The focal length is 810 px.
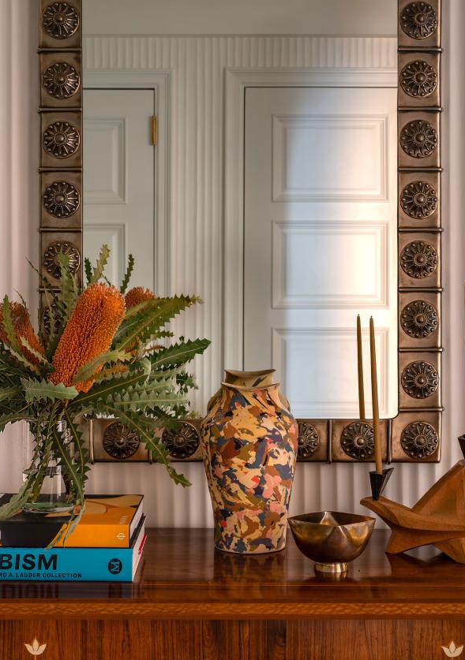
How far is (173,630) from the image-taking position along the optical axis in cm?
122

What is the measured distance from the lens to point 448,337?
66.4 inches

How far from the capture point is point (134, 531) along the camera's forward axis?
4.36 ft

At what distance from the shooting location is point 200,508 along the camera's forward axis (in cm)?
168

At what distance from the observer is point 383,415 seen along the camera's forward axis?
5.39ft

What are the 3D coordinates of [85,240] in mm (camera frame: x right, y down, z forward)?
(-298, -182, 1670)

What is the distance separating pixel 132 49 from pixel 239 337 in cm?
62

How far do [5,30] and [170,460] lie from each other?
0.95 meters

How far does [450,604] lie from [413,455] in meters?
0.49

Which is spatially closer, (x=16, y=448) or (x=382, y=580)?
(x=382, y=580)

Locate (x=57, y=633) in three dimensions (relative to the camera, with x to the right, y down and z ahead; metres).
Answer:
(-0.27, 0.46, 1.21)

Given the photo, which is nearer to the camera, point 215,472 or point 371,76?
point 215,472

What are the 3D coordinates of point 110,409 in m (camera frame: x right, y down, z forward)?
(-0.20, 0.13, 1.34)

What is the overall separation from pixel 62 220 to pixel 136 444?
48 cm

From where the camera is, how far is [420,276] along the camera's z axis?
65.3 inches

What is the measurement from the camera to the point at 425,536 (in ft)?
4.57

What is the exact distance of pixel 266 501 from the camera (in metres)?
1.39

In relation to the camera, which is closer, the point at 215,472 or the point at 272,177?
the point at 215,472

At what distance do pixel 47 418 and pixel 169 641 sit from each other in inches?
15.7

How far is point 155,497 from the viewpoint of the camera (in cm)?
168

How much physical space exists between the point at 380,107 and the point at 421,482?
774 mm
